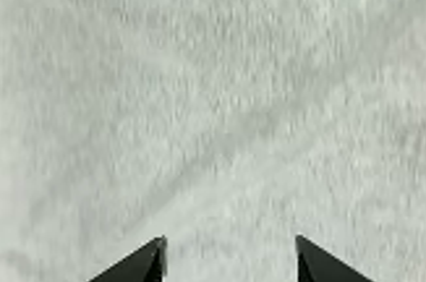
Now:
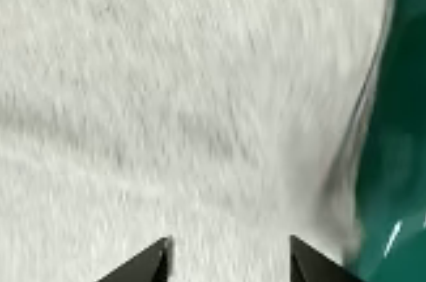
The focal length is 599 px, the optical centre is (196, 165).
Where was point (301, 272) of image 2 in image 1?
on the gripper
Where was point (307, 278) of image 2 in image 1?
on the gripper
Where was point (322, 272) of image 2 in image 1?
on the gripper
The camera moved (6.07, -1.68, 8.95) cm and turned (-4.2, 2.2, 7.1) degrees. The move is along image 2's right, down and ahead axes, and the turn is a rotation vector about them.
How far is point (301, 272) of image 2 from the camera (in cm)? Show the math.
Same point in image 1: it moves with the camera, so can't triangulate
Depth by eye ~ 14.3 cm
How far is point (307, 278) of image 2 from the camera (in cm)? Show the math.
Same point in image 1: it moves with the camera, so can't triangulate
Depth by eye ~ 13.8 cm
